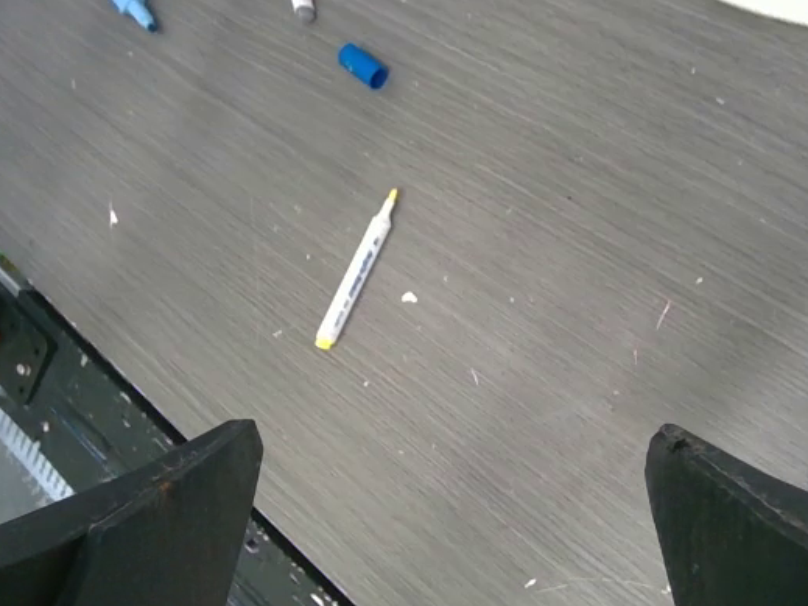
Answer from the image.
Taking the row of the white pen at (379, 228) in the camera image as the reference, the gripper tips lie below it.
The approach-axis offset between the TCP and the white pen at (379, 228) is 24.8 centimeters.
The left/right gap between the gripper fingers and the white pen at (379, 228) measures 4.7 centimeters to the left.
